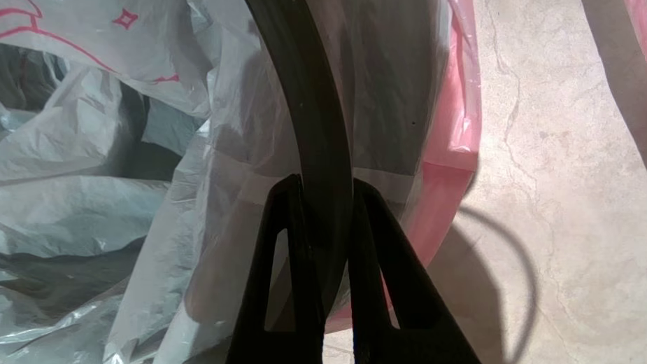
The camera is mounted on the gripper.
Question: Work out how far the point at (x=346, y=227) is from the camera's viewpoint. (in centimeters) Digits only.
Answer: 11.0

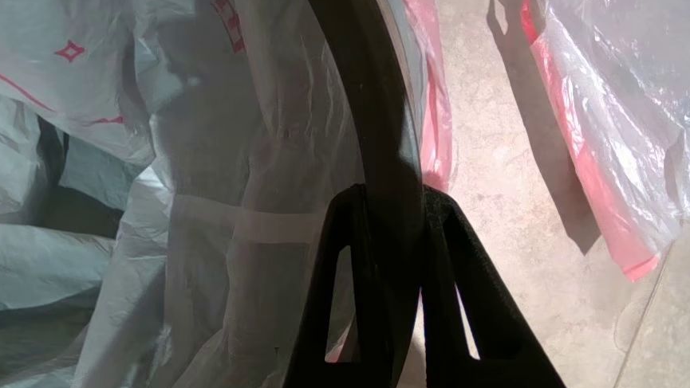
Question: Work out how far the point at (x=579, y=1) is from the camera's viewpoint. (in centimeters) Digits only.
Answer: 36.5

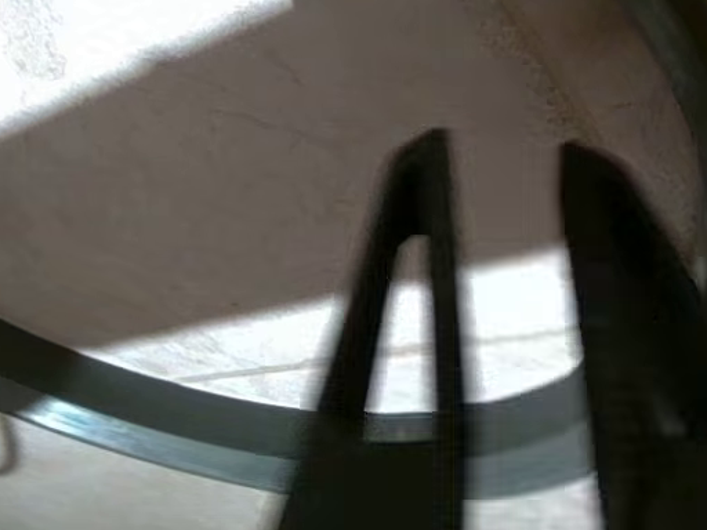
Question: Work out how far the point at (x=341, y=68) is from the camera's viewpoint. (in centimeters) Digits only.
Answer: 13.5

